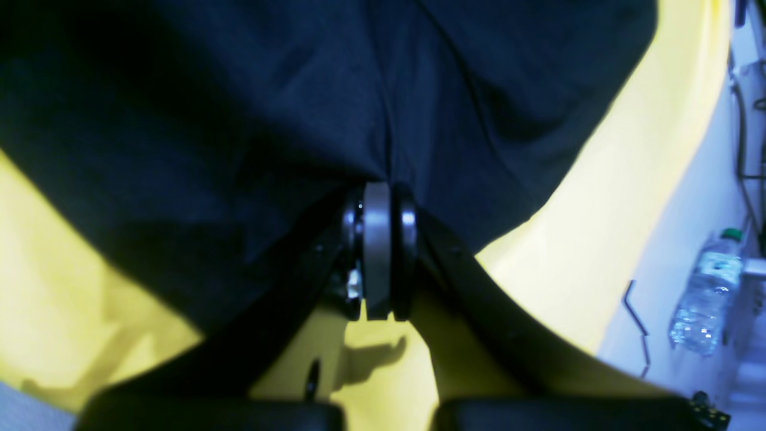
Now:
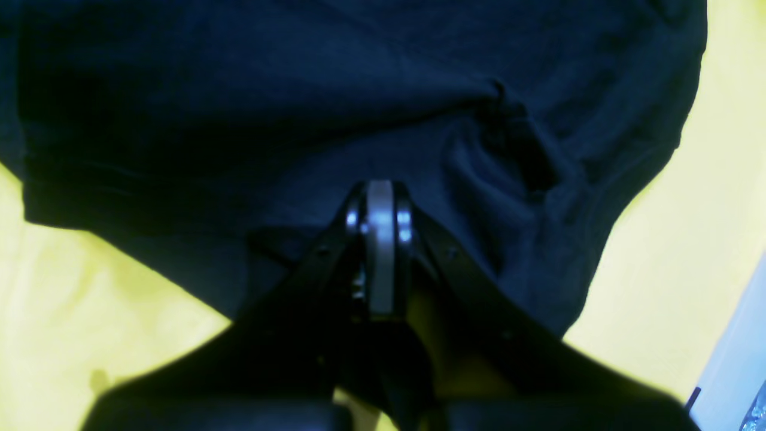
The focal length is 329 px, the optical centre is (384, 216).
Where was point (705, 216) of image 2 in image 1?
[645, 145]
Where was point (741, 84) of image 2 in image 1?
[673, 43]
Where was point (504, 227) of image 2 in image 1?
[551, 136]
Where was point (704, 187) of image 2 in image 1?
[647, 121]
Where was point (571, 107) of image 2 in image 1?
[588, 46]
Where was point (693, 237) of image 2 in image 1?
[638, 160]
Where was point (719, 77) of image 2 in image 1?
[661, 36]
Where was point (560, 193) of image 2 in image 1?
[582, 112]
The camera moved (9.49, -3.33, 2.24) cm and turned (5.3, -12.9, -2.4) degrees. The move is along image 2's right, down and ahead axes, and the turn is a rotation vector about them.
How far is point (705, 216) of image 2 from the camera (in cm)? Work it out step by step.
Match in image 1: (645, 145)
Lens distortion: small
Corrected for the turn = (645, 145) rotated by (-5.3, 12.9, 2.4) degrees = (792, 178)
Disparity in x = 792 - 705 = 87 px
Pixels from centre = 792 - 384 = 408 px
Depth = (focal length × move right - pixels from centre × move ahead) / disparity = (329 × 9.49 - 408 × 2.24) / 87 = (3122.21 - 913.92) / 87 = 2208.29 / 87 = 25.4 cm
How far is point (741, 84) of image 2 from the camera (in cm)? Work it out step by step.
Match in image 1: (673, 43)
Lens distortion: too large to triangulate
Estimated depth ≈ 24.8 cm
